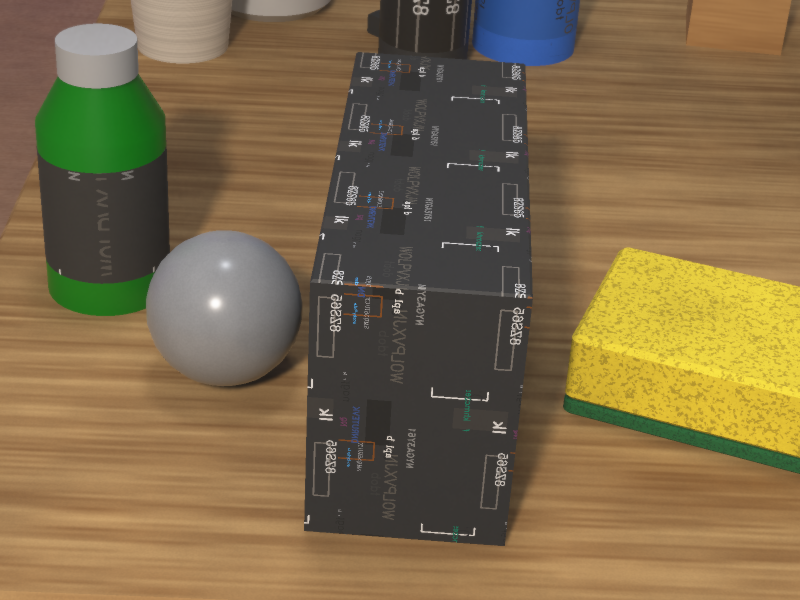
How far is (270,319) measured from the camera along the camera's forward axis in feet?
1.79

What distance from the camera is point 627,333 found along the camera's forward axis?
55.7 centimetres

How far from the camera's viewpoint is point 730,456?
0.56 metres

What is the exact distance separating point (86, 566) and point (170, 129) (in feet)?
1.03

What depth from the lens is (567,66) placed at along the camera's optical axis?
33.20 inches

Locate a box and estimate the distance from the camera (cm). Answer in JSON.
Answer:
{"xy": [421, 304], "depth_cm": 45.9}

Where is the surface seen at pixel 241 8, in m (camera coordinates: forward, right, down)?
(0.867, -0.088, -0.162)

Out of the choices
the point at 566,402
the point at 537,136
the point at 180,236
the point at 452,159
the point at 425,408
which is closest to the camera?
the point at 425,408

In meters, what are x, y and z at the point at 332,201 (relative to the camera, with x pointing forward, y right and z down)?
(0.498, -0.022, -0.032)

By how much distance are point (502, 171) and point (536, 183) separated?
0.21 m

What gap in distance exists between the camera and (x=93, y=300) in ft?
1.99

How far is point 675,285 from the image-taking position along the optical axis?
58.7cm

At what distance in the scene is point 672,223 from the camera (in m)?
0.70

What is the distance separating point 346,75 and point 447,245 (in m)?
0.36

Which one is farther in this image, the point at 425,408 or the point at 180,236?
the point at 180,236

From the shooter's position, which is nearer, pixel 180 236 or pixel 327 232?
pixel 327 232

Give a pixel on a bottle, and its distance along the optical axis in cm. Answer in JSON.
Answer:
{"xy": [102, 174], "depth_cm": 57.8}

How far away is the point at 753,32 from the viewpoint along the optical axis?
86.7cm

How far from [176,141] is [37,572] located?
30.3cm
